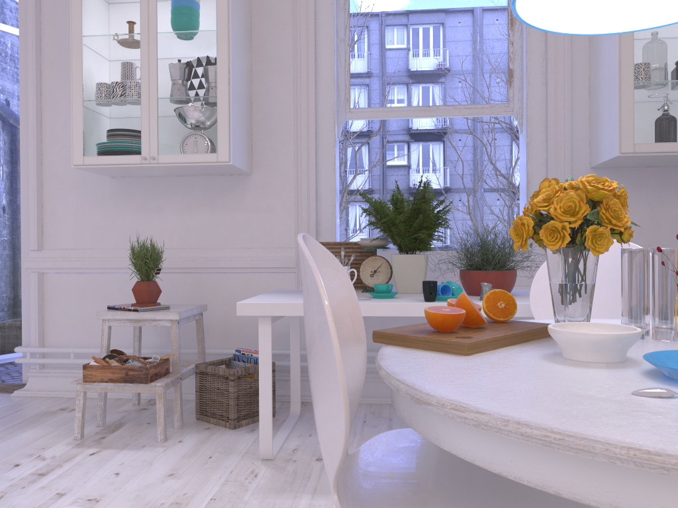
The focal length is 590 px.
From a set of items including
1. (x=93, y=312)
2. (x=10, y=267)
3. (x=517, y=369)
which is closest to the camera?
(x=517, y=369)

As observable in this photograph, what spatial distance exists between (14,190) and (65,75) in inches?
52.5

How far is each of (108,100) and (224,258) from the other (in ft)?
3.26

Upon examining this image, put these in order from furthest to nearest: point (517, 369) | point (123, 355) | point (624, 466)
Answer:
point (123, 355) > point (517, 369) > point (624, 466)

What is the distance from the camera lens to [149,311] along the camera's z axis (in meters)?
2.74

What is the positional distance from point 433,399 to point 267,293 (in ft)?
6.47

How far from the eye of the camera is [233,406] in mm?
2665

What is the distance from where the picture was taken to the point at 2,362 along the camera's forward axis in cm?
420

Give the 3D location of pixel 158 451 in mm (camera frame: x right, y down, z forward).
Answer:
(-733, 803, 2387)

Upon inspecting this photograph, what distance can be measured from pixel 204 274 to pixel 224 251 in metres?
0.17

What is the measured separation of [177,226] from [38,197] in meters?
0.82

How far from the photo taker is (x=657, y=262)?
1.17 meters

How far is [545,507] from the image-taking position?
33.6 inches

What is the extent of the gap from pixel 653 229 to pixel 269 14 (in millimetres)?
2333

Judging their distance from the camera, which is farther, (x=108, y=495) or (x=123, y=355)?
(x=123, y=355)

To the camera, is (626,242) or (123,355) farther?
(123,355)

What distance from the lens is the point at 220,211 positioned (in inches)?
128

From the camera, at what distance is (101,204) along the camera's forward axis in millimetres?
3329

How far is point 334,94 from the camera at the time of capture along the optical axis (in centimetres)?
322

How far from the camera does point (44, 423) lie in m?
2.78

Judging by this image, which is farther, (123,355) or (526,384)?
(123,355)

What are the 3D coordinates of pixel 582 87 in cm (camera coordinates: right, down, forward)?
(127, -87, 306)

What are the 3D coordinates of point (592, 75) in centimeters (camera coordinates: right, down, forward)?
(130, -92, 301)
